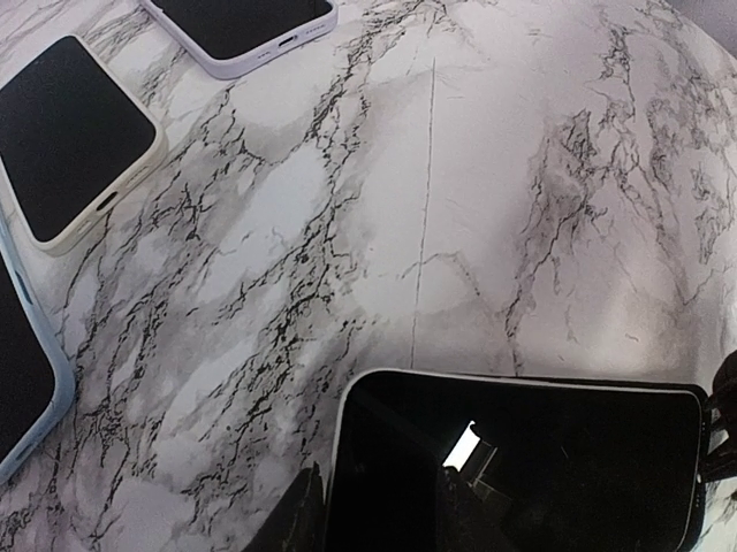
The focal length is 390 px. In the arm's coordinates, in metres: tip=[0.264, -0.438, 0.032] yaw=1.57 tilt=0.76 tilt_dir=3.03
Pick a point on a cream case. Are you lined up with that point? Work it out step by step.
Cream case: pixel (69, 138)
Going straight down, the gripper lands at: (375, 478)
Error right in the picture ~ -0.139 m
Error up in the picture ~ 0.127 m
Picture right, in the arm's axes = (cos(yaw), sin(yaw)) = (cos(1.57), sin(1.57)) = (0.001, 1.000)
Picture up, in the arm's axes = (-sin(yaw), cos(yaw)) = (-1.000, 0.001)
Move = error right * picture right + error up * picture up = -0.139 * (0.001, 1.000) + 0.127 * (-1.000, 0.001) = (-0.127, -0.139) m
Goal = tip + move = (0.264, -0.438) + (-0.127, -0.139) = (0.137, -0.577) m
Distance to move = sqrt((-0.127)**2 + (-0.139)**2) = 0.188 m
Lined up (within 0.02 m)? 0.188 >= 0.02, so no
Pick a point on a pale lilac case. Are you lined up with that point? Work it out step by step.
Pale lilac case: pixel (243, 23)
Going straight down, the gripper lands at: (375, 478)
Error right in the picture ~ -0.065 m
Error up in the picture ~ 0.197 m
Picture right, in the arm's axes = (cos(yaw), sin(yaw)) = (cos(1.57), sin(1.57)) = (0.001, 1.000)
Picture up, in the arm's axes = (-sin(yaw), cos(yaw)) = (-1.000, 0.001)
Move = error right * picture right + error up * picture up = -0.065 * (0.001, 1.000) + 0.197 * (-1.000, 0.001) = (-0.197, -0.065) m
Goal = tip + move = (0.264, -0.438) + (-0.197, -0.065) = (0.067, -0.503) m
Distance to move = sqrt((-0.197)**2 + (-0.065)**2) = 0.207 m
Lined up (within 0.02 m)? 0.207 >= 0.02, so no
